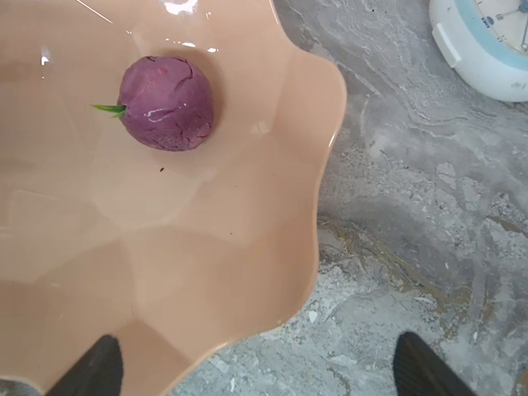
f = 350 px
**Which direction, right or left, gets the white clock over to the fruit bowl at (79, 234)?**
left

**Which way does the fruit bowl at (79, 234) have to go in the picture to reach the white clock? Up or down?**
up

